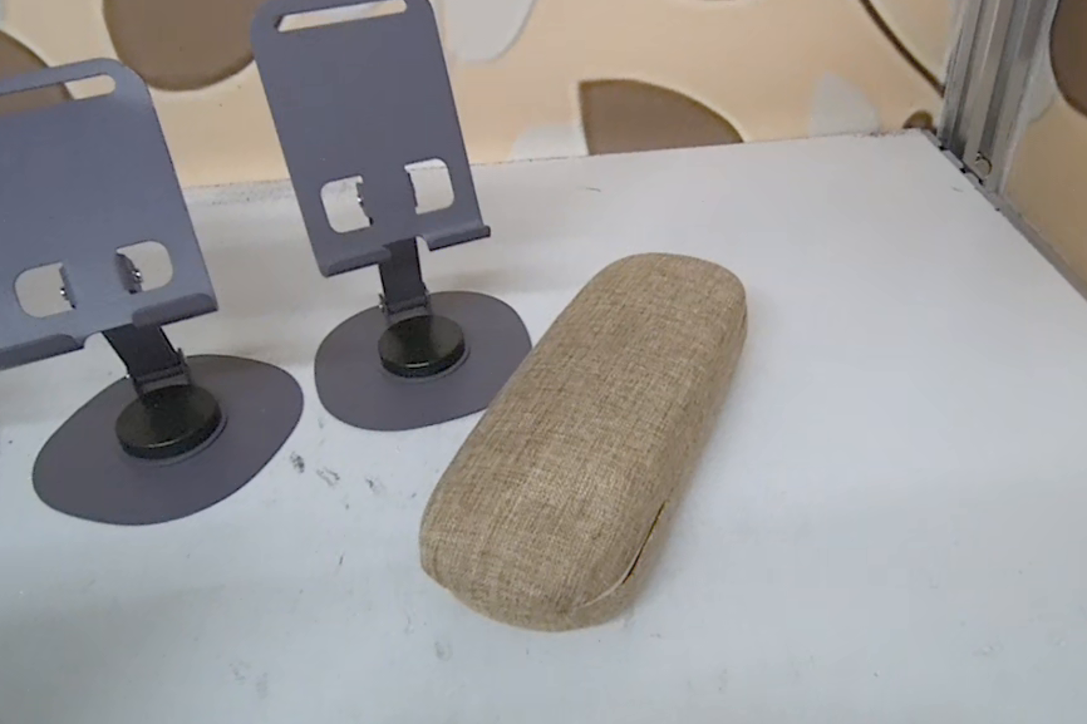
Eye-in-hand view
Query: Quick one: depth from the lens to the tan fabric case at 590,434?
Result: approximately 24.5 cm
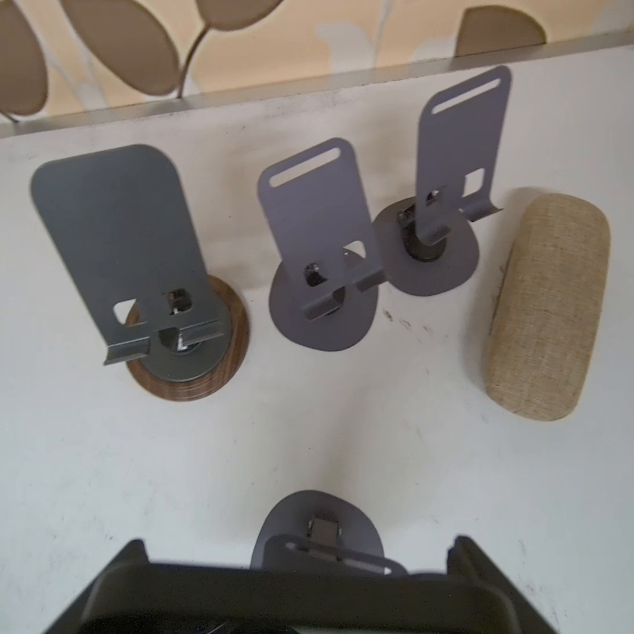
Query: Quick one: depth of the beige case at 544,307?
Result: approximately 25.8 cm
